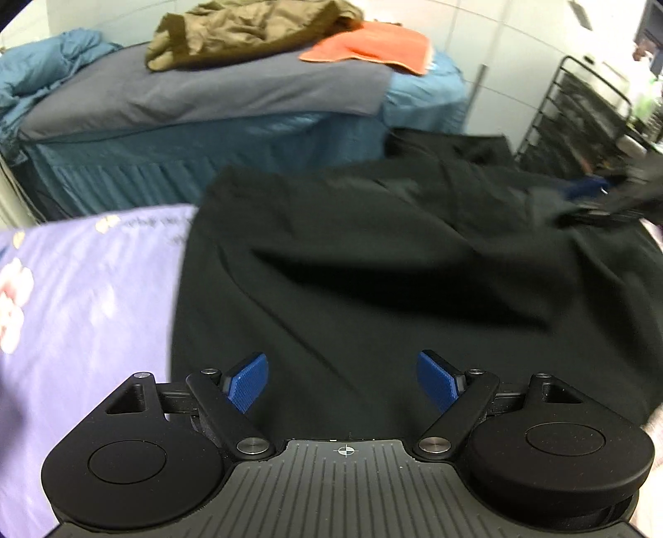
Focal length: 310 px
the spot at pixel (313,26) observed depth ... 24.0 inches
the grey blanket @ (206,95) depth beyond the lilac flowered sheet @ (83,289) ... 10.9 inches
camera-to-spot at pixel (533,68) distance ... 32.7 inches
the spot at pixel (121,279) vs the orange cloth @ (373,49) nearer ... the spot at pixel (121,279)
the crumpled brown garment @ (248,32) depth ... 22.8 inches
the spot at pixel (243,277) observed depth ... 10.2 inches
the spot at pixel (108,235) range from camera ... 12.3 inches
